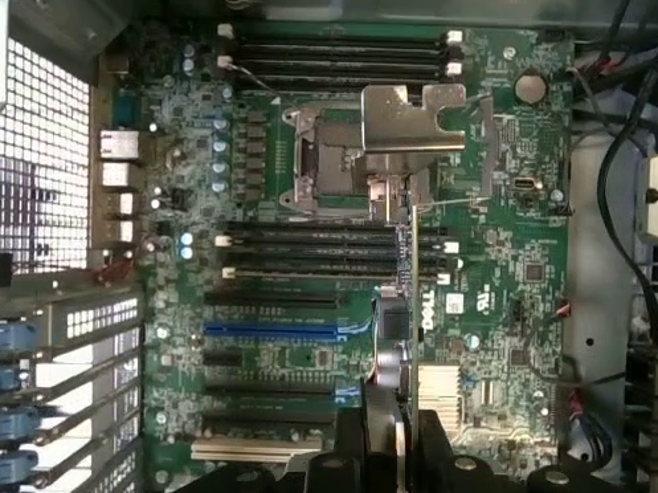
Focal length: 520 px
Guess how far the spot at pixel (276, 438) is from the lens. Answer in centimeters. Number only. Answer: 35.1
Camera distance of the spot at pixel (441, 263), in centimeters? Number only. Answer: 33.6
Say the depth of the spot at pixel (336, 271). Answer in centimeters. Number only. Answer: 34.6
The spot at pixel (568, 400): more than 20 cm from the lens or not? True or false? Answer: True.
